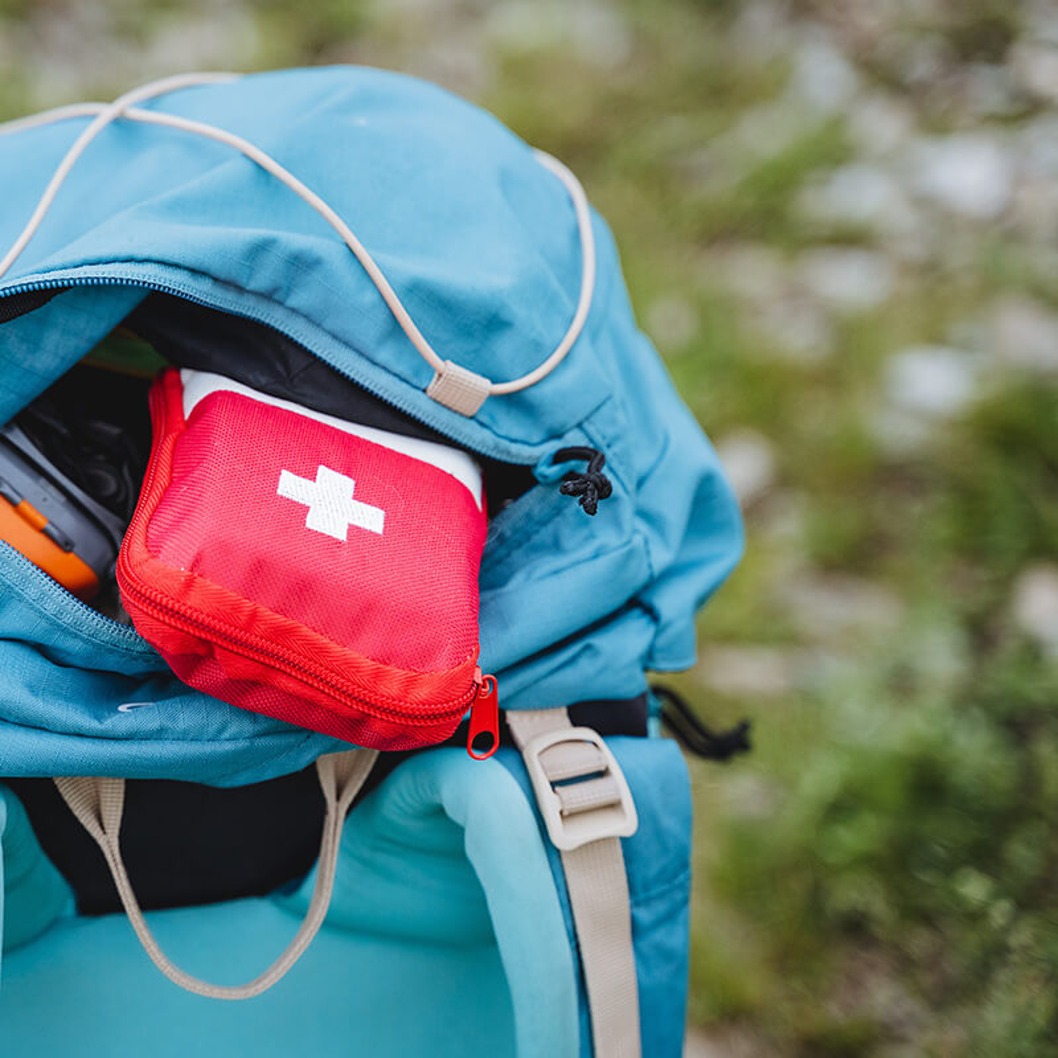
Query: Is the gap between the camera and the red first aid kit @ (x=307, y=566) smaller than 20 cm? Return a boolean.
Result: false
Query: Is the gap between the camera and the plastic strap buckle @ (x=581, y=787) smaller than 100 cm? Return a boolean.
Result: true
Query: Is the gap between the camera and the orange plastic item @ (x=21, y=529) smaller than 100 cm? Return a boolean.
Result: true
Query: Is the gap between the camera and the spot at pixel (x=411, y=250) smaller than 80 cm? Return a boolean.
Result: true
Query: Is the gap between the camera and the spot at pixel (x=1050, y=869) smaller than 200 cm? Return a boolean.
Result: true
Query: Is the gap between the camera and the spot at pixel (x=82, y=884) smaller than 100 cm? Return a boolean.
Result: true
